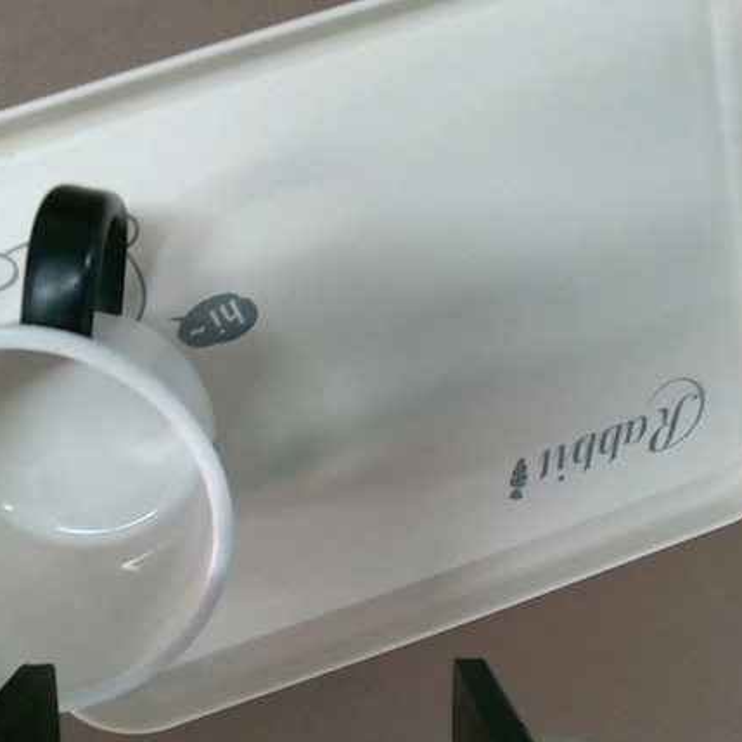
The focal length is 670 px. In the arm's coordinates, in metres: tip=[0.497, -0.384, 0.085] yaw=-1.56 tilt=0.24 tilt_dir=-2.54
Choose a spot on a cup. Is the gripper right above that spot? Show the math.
Cup: pixel (11, 519)
Going straight down, the gripper lands at: (240, 522)
Offset right in the image ≈ -0.079 m
Offset up in the image ≈ 0.010 m
Image right, in the arm's axes = (cos(yaw), sin(yaw)) = (cos(-1.56), sin(-1.56)) = (0.011, -1.000)
Image up, in the arm's axes = (-sin(yaw), cos(yaw)) = (1.000, 0.011)
Move = offset right × image right + offset up × image up = -0.079 × (0.011, -1.000) + 0.010 × (1.000, 0.011) = (0.009, 0.079) m
Target = tip + move = (0.497, -0.384) + (0.009, 0.079) = (0.506, -0.305) m
Distance to move = √(0.009² + 0.079²) = 0.080 m
Lined up (within 0.02 m)? 0.080 ≥ 0.02, so no
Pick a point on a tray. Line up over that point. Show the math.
Tray: pixel (485, 260)
Going straight down, the gripper lands at: (240, 522)
Offset right in the image ≈ 0.092 m
Offset up in the image ≈ 0.093 m
Image right, in the arm's axes = (cos(yaw), sin(yaw)) = (cos(-1.56), sin(-1.56)) = (0.011, -1.000)
Image up, in the arm's axes = (-sin(yaw), cos(yaw)) = (1.000, 0.011)
Move = offset right × image right + offset up × image up = 0.092 × (0.011, -1.000) + 0.093 × (1.000, 0.011) = (0.094, -0.091) m
Target = tip + move = (0.497, -0.384) + (0.094, -0.091) = (0.591, -0.475) m
Distance to move = √(0.094² + (-0.091)²) = 0.131 m
Lined up before the move (within 0.02 m)? 0.131 ≥ 0.02, so no
